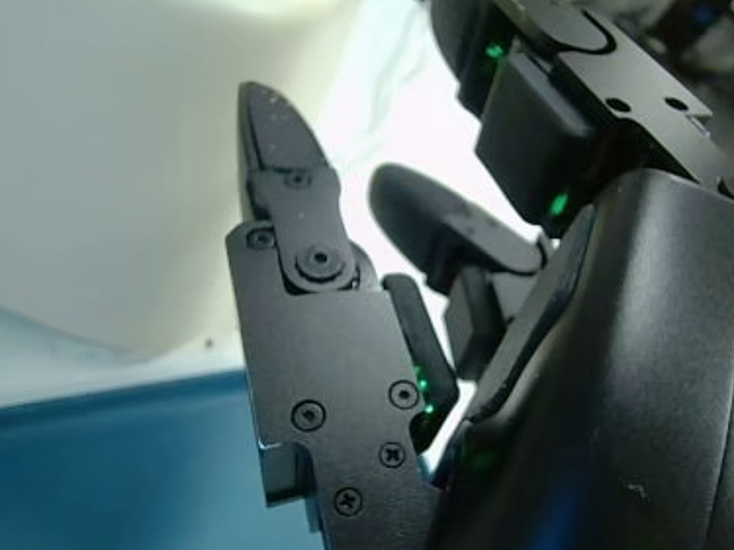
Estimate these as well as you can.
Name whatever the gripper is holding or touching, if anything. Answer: Nothing that can be seen
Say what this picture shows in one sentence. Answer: A close-up of a black robotic hand with jointed fingers in front of a pale, smooth object and a blue surface.
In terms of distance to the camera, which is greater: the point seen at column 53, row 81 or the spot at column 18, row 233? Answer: the spot at column 18, row 233
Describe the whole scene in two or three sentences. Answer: A black mechanical hand with visible screws and small green lights fills the middle and right of the view. Behind it on the left is a large, blurry off-white shape, with a blue area below it. The background between the fingers is very bright.
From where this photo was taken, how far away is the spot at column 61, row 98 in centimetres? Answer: 16.6 cm
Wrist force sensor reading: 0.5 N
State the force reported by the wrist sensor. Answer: 0.5 N
